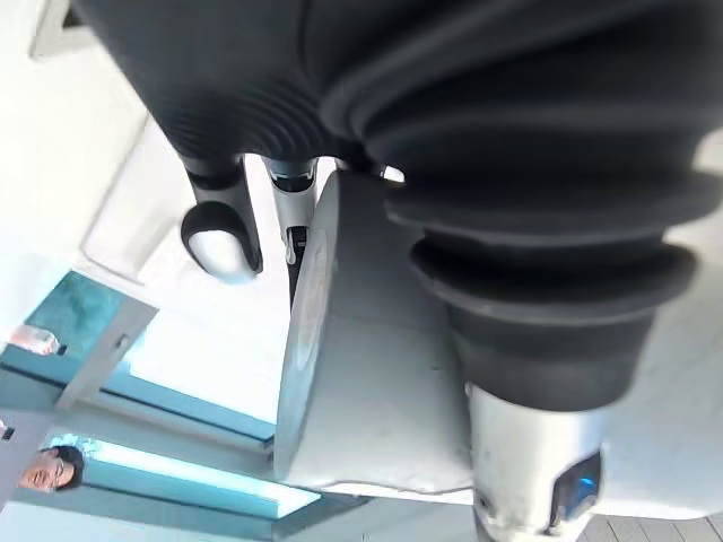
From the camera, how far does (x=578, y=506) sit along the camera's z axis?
0.073 metres

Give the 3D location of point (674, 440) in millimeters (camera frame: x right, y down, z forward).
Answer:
(76, 40, 85)

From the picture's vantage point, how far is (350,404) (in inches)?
2.95

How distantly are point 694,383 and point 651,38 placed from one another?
0.084 m

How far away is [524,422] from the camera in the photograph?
0.215 feet

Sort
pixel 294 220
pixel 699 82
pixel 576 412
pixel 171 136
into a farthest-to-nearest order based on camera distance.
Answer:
pixel 294 220 > pixel 171 136 > pixel 576 412 > pixel 699 82

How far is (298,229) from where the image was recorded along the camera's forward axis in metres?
0.151

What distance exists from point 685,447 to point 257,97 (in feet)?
0.424

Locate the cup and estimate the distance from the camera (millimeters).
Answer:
(362, 374), 75 millimeters

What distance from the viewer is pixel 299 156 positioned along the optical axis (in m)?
0.088

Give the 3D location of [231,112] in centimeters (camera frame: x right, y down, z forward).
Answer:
(-2.9, -3.5, 7.1)

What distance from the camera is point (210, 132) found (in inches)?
3.13

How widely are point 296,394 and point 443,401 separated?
0.036m

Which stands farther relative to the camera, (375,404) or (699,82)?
(375,404)

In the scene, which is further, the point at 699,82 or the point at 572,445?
the point at 572,445

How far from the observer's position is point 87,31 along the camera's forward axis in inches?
12.41

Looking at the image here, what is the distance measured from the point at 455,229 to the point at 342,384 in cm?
4.2

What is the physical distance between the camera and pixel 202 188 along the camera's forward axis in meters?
0.109
